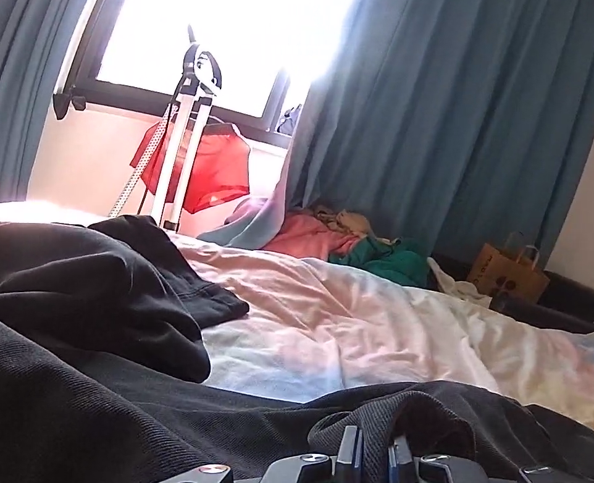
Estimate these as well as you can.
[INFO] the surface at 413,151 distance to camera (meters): 1.91
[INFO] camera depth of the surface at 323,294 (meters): 0.69
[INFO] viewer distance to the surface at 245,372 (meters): 0.43
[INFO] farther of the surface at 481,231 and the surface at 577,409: surface at 481,231
